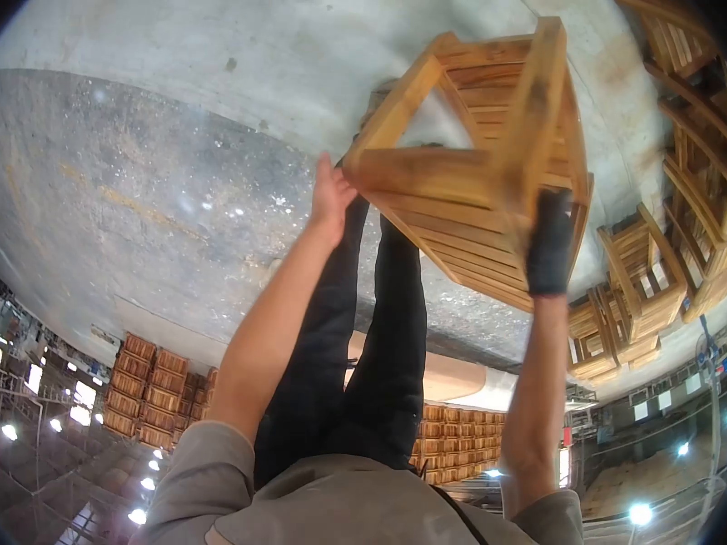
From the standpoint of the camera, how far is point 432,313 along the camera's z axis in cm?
164.2

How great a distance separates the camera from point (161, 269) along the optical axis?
4.969 ft

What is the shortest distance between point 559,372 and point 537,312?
0.267 ft

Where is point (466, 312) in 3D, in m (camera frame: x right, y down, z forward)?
(0.620, 0.239, 1.599)

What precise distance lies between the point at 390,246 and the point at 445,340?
155.2 centimetres

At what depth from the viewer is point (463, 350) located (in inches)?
82.75

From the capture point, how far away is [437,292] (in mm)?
1446

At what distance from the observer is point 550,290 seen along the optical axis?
0.266 m

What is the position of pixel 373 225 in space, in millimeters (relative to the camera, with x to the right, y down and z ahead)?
(41, -183, 1090)

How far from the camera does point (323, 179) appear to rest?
1.228 ft

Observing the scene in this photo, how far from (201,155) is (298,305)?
822mm

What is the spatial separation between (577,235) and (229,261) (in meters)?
1.468

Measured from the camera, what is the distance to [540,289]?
27.3 cm

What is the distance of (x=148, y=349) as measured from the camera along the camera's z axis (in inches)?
124.71

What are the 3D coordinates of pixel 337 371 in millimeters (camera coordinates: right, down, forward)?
(-43, 163, 440)

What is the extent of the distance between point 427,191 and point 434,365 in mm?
1448

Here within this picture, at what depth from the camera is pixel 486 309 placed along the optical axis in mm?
1554
